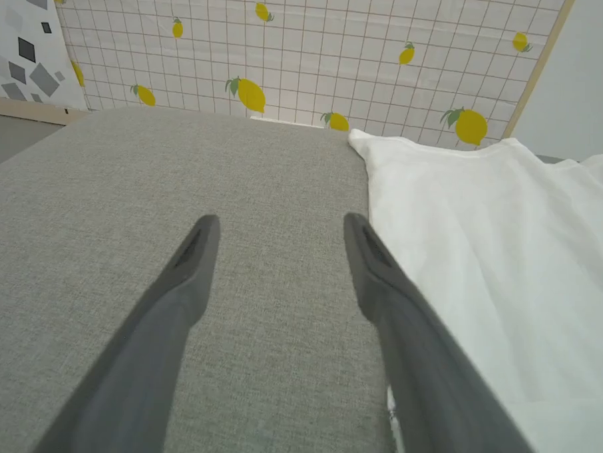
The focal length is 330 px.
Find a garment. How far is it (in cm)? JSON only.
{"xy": [544, 272], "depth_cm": 22.6}
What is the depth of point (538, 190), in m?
0.309
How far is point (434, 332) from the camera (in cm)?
7.9
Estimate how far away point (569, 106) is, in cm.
92.4
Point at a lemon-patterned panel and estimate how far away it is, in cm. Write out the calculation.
Position in the image: (311, 40)
Edges: (72, 59), (543, 59)
Apparent size = 543 - 72 = 471 px
Physical size ≈ 129.1 cm
Distance from the camera = focal length · physical size / apparent size = 330 · 129.1 / 471 = 90.5 cm
